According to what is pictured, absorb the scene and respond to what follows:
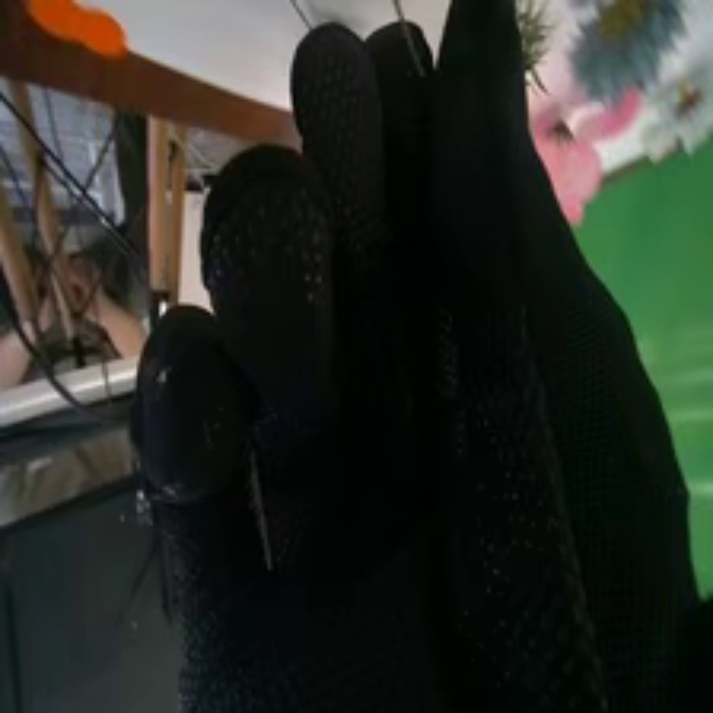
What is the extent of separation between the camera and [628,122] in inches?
7.87

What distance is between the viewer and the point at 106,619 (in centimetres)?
61.2

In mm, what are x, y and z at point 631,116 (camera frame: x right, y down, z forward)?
(152, -75, 199)

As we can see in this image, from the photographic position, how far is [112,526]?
618 mm

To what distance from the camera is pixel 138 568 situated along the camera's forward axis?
635 mm

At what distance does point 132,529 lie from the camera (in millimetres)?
631

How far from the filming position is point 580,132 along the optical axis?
208 millimetres

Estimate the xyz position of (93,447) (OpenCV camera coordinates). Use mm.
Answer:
(-454, 89, 609)

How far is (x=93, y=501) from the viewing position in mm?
607

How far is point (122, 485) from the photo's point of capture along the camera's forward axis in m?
0.627

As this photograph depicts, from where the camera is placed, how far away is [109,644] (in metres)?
0.613

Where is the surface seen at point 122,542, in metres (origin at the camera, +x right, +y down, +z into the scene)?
(-0.416, 0.186, 0.624)

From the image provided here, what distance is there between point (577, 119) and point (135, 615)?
0.754 m
